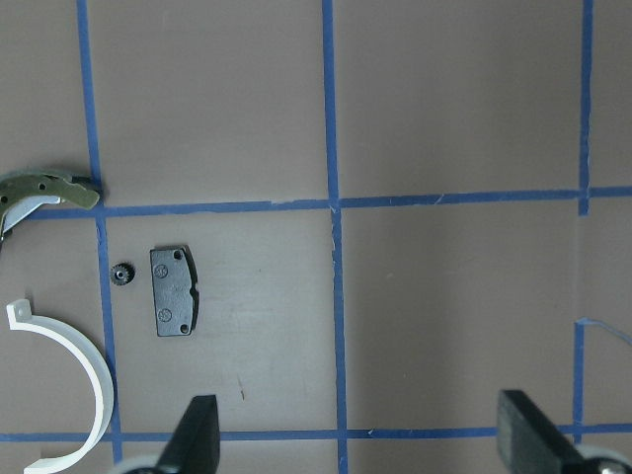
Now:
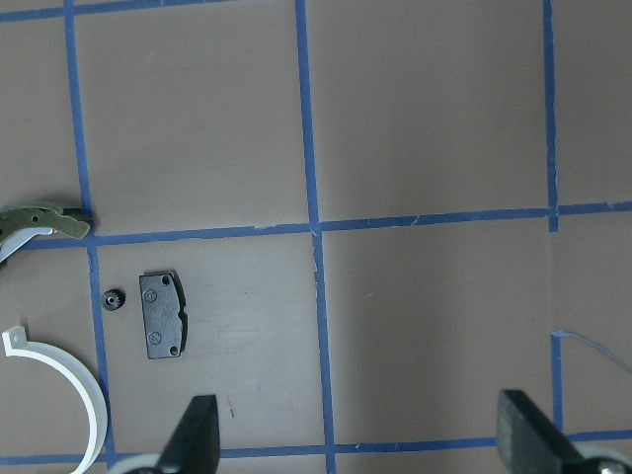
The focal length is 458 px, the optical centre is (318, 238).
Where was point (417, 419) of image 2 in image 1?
[433, 405]
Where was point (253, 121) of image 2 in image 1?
[272, 91]
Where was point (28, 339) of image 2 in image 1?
[33, 313]
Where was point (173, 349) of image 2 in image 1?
[183, 327]
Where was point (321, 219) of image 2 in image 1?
[341, 195]
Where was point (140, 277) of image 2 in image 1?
[151, 252]
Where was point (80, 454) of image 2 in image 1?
[85, 433]
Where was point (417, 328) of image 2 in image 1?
[437, 311]
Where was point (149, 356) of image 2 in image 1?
[159, 334]
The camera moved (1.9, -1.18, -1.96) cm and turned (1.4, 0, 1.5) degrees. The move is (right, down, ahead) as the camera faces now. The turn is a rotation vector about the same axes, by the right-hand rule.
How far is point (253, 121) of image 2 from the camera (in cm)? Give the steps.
In image 1: (272, 91)
Lens distortion: small
Without the rotation = (272, 91) rotated by (-1.4, 0, -1.5) degrees = (269, 104)
Parallax in y = 104 − 121 = -17 px
Pixels from centre = 104 − 238 = -134 px
Depth = (focal length × move down − pixels from centre × move ahead) ÷ parallax = (458 × (-1.18) − (-134) × (-1.96)) ÷ (-17) = (-540.44 − 262.64) ÷ (-17) = -803.08 ÷ (-17) = 47.2 cm
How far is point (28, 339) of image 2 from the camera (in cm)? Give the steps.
In image 1: (33, 313)
Lens distortion: small
Without the rotation = (33, 313) rotated by (-1.4, 0, -1.5) degrees = (34, 332)
Parallax in y = 332 − 339 = -7 px, too small to triangulate
Depth by eye ≈ 49.6 cm
